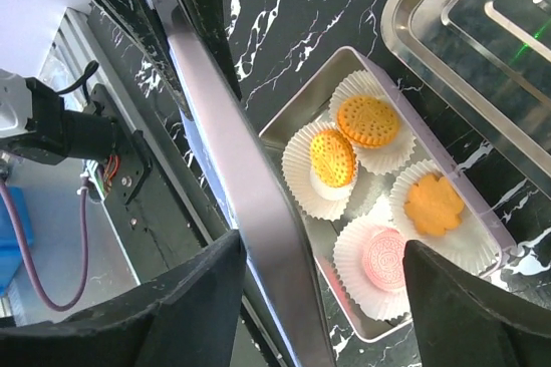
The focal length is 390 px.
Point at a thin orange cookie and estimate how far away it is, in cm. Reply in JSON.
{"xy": [333, 158], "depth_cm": 31.8}
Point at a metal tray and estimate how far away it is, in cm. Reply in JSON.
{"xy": [308, 105], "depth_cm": 33.5}
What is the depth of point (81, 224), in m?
0.581
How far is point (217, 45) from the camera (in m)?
0.145
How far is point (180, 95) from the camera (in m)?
0.153
